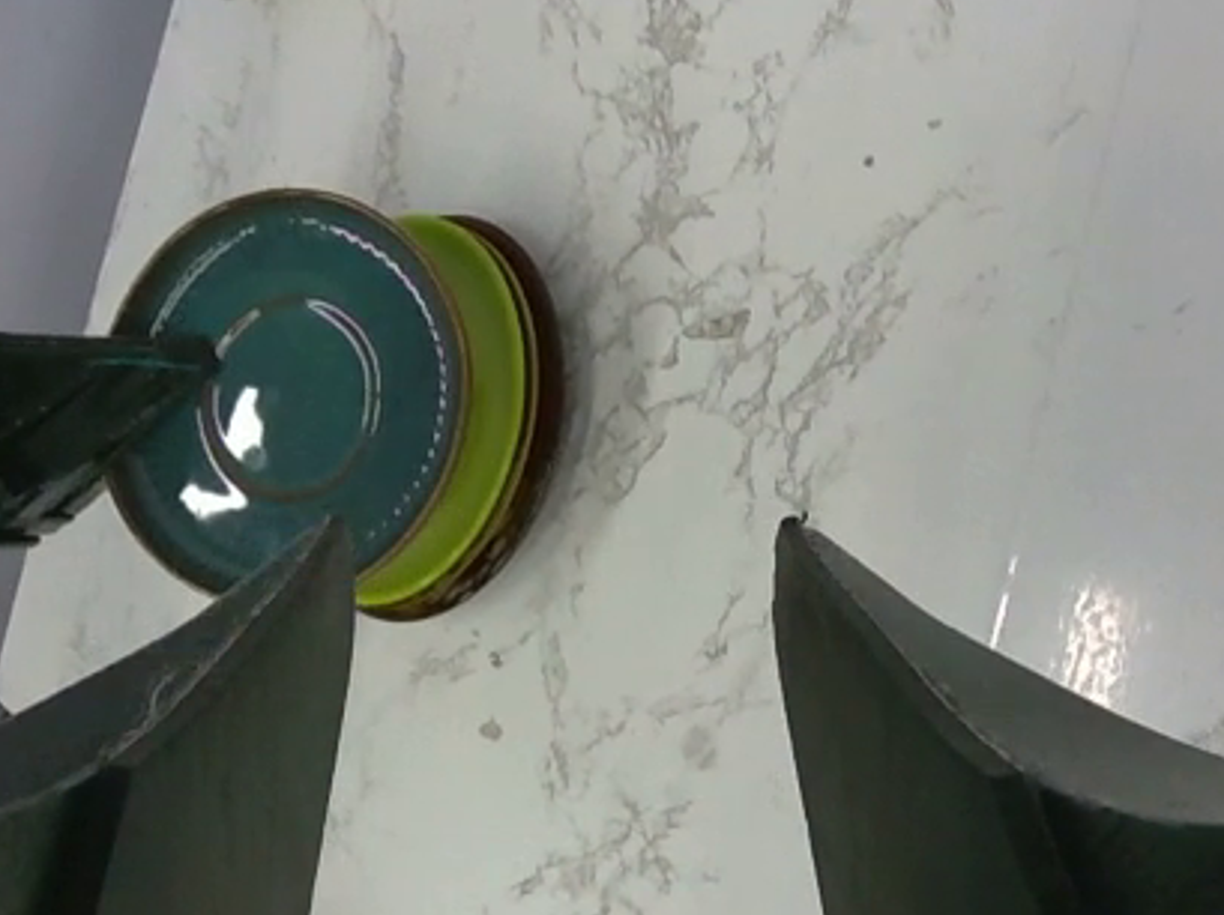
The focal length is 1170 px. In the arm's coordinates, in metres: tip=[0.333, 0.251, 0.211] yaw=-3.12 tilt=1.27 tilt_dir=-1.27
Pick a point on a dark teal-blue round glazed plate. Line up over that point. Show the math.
Dark teal-blue round glazed plate: at (327, 417)
Spot straight below the gripper: (1096, 648)
Error right in the image ≈ -0.211 m
Error up in the image ≈ 0.084 m
Image right, in the arm's axes = (cos(yaw), sin(yaw)) = (cos(-3.12), sin(-3.12)) = (-1.000, -0.022)
Image up, in the arm's axes = (-sin(yaw), cos(yaw)) = (0.022, -1.000)
Move = error right × image right + error up × image up = -0.211 × (-1.000, -0.022) + 0.084 × (0.022, -1.000) = (0.213, -0.079) m
Goal = tip + move = (0.333, 0.251) + (0.213, -0.079) = (0.546, 0.172) m
Distance to move = √(0.213² + (-0.079)²) = 0.227 m
Lined up already (within 0.02 m)? 0.227 ≥ 0.02, so no
